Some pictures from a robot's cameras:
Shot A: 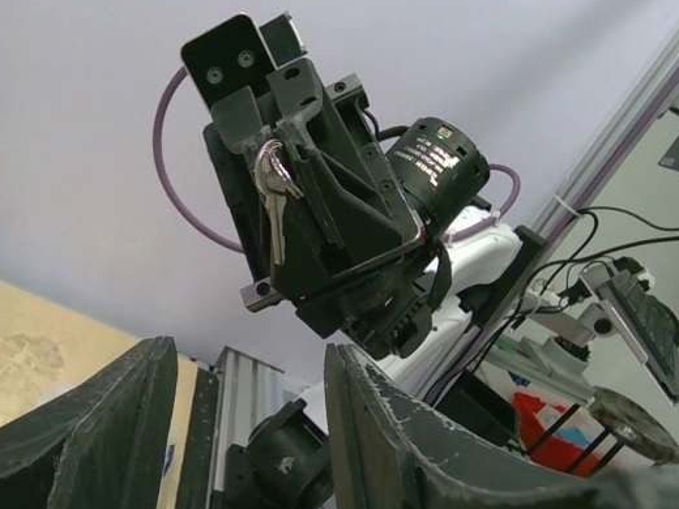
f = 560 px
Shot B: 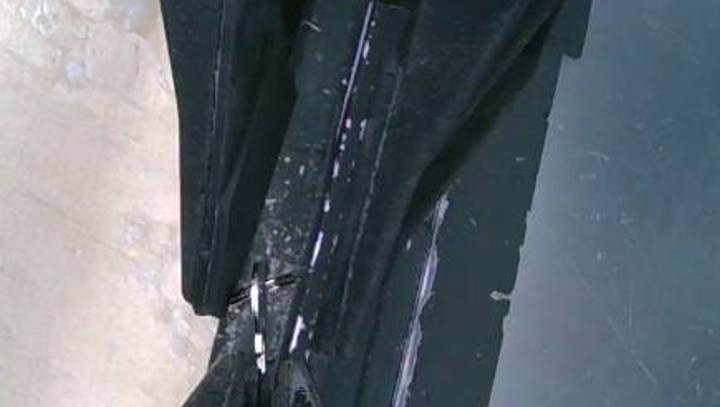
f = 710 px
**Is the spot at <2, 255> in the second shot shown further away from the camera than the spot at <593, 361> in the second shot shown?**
no

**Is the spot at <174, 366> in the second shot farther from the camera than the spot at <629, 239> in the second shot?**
no

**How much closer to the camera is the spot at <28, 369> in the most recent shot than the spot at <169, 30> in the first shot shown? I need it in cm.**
30.6 cm

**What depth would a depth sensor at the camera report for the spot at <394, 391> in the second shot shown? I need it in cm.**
36.9 cm

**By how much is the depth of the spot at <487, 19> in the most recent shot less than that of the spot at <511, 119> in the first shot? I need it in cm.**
63.3 cm

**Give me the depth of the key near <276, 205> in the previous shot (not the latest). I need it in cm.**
16.8 cm

